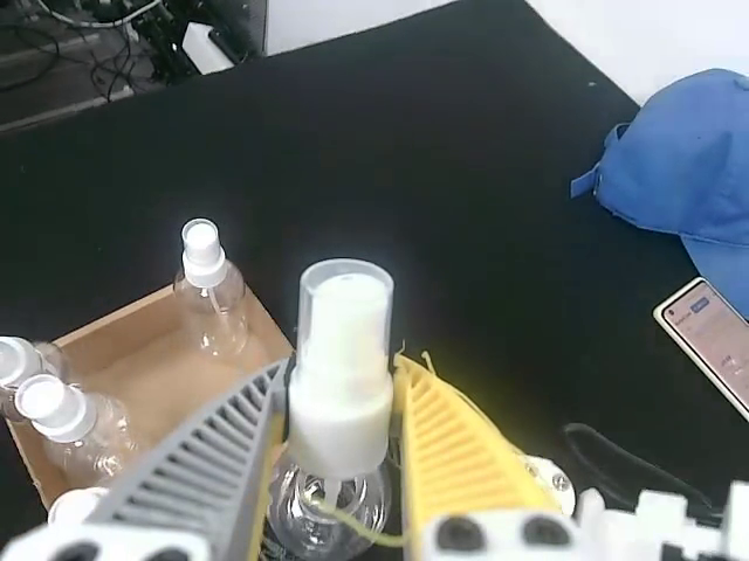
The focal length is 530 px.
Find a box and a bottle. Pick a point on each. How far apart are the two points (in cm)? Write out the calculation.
Box: at (131, 355), depth: about 38.9 cm
Bottle: at (208, 285), depth: about 32.1 cm
Difference in the image plane: about 9.2 cm
Depth difference = 38.9 - 32.1 = 6.8 cm
Total distance = sqrt(difference in the image plane^2 + depth difference^2) = sqrt(9.2^2 + 6.8^2) = 11.4 cm
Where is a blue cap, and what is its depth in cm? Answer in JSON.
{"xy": [672, 170], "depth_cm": 46.7}
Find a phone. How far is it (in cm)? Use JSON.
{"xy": [710, 332], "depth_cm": 46.3}
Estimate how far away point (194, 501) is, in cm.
8.3
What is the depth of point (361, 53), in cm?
58.5
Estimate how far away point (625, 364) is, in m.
0.444
